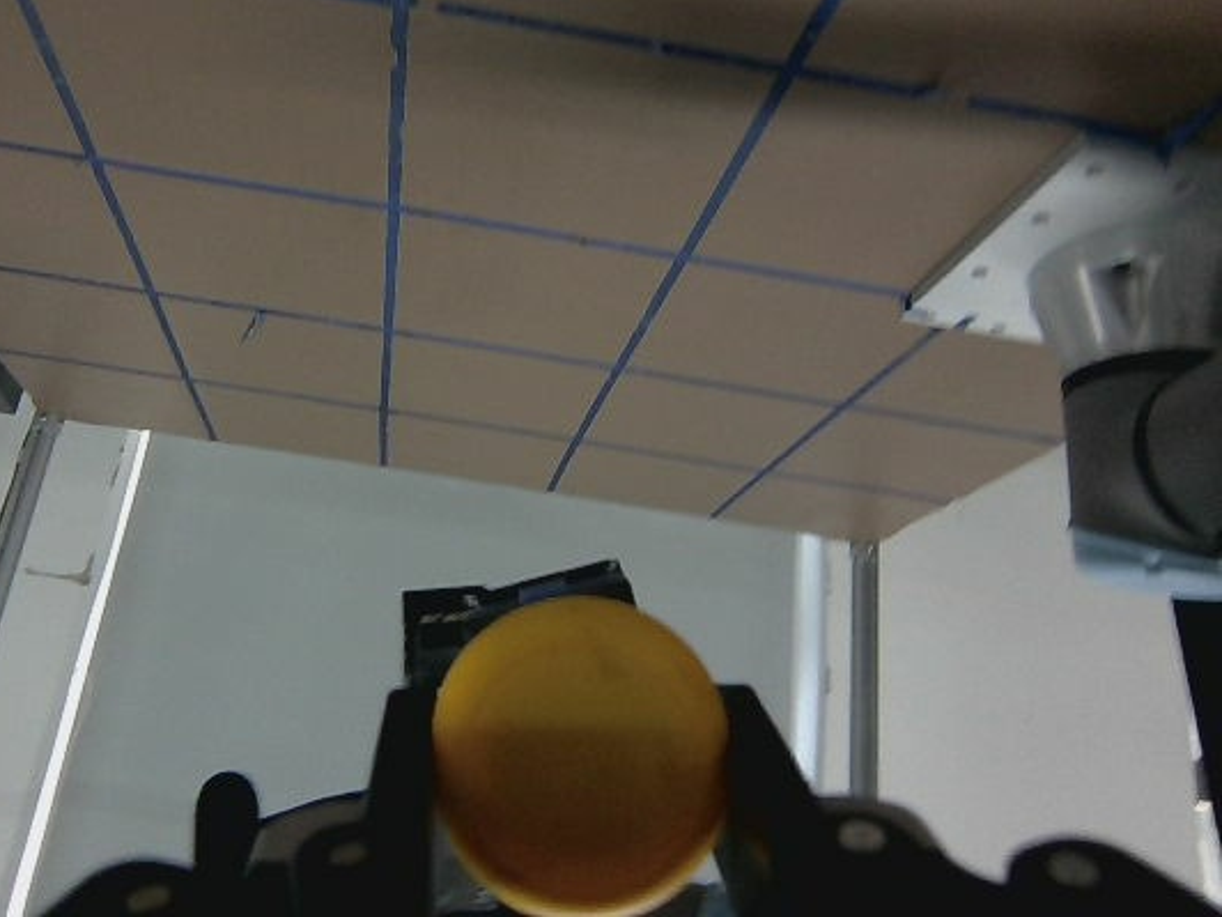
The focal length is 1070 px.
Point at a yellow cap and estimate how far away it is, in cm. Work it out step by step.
Pixel: (582, 720)
Opposite edges: (435, 757), (724, 757)
Size in pixels = 724 − 435 = 289 px
Actual size ≈ 3.7 cm
Depth = focal length × actual size / size in pixels = 1070 × 3.7 / 289 = 13.7 cm
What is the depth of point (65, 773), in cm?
233.9
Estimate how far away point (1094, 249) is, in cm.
73.7
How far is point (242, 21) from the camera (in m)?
0.670
